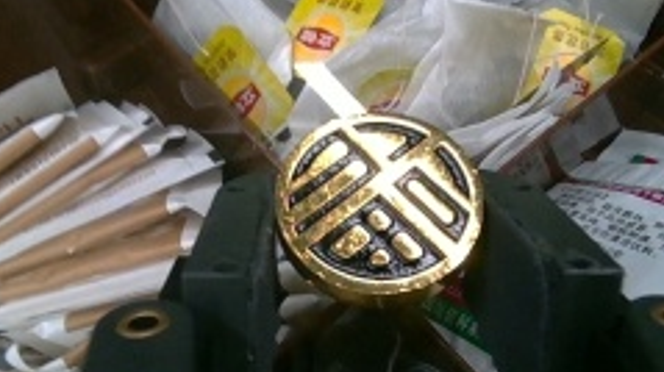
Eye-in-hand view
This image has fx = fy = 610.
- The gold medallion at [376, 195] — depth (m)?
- 0.088 m
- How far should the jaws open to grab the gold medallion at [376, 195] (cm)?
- 3.0 cm
